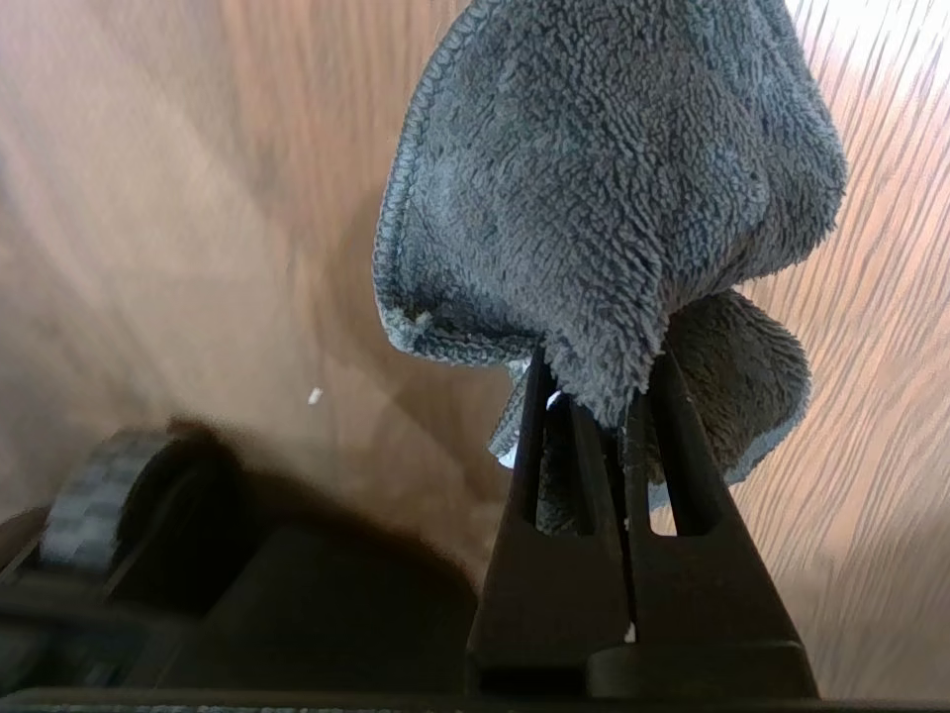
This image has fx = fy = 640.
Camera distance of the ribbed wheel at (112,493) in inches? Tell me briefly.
Somewhere near 16.5 inches.

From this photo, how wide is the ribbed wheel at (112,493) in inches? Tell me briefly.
2.1 inches or so.

